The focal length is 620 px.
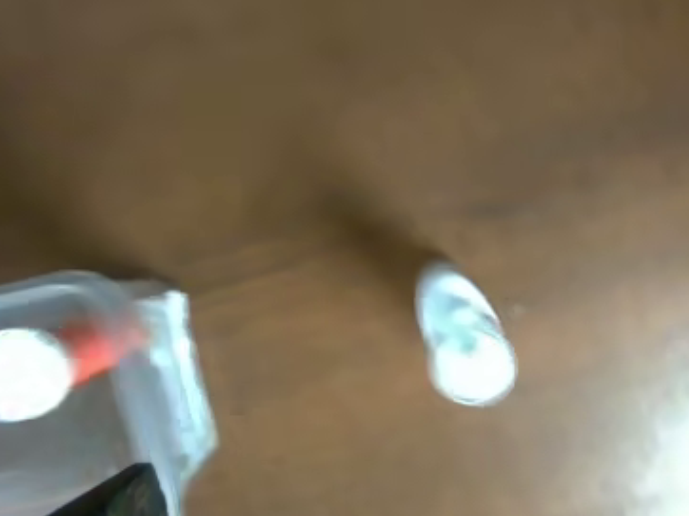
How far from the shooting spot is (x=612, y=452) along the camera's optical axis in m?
0.351

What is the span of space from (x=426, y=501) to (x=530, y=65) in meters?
0.266

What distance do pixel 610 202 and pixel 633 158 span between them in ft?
0.093

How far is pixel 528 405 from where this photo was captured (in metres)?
0.356

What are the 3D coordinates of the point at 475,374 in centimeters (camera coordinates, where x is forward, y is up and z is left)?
(22.4, -4.3, -4.9)

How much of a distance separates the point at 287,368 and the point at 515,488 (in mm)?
155

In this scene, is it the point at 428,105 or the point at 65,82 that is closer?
the point at 428,105

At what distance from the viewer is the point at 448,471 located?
0.364m

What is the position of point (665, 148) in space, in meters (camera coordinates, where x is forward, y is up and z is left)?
(0.339, 0.064, -0.186)

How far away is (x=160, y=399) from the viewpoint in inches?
14.20

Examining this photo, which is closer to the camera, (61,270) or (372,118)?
(372,118)

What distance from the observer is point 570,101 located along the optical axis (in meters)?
0.345

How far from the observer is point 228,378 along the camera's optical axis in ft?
1.241

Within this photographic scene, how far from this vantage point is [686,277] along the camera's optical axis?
0.341 m

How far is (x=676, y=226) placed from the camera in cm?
34.0

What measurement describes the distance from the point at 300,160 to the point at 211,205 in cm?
5.9

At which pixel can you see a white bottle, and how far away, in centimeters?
(464, 336), 22.9 centimeters

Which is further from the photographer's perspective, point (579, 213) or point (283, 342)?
point (283, 342)
